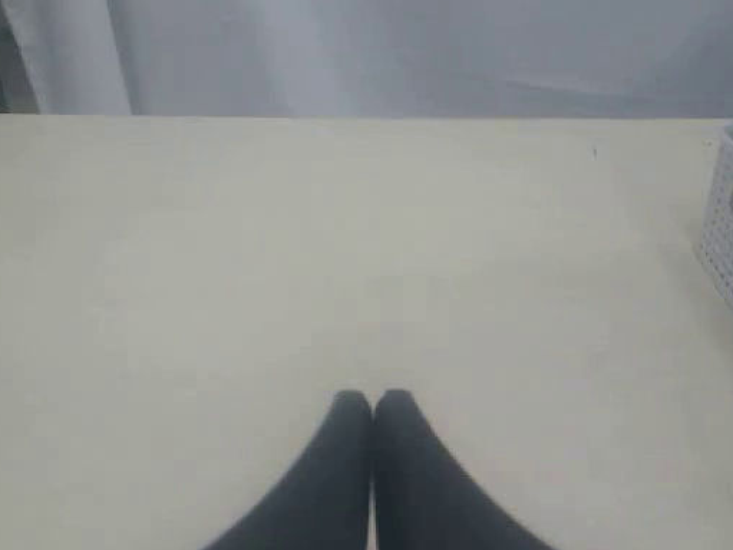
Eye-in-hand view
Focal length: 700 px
[request] ok so the spot at pixel (26, 503) and the spot at pixel (132, 358), which one is further away from the camera in this shot
(a) the spot at pixel (26, 503)
(b) the spot at pixel (132, 358)
[reply] b
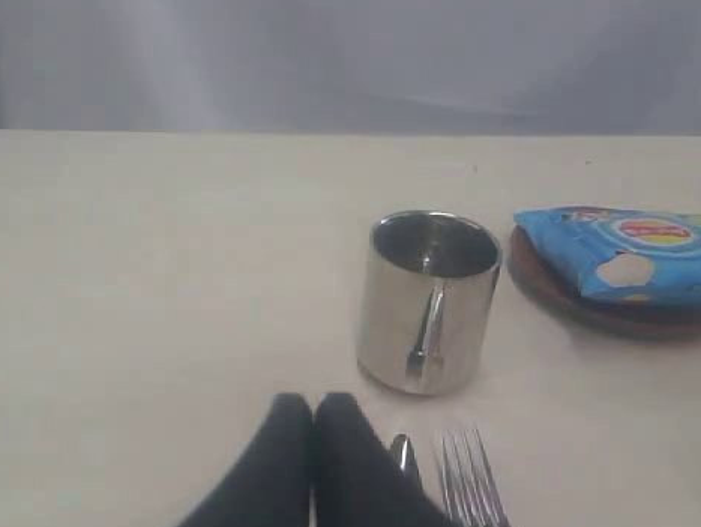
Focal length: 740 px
[request] ok so the spot at pixel (282, 304) and the steel cup at (430, 302), which one is further away from the camera in this shot
(a) the spot at pixel (282, 304)
(b) the steel cup at (430, 302)
[reply] a
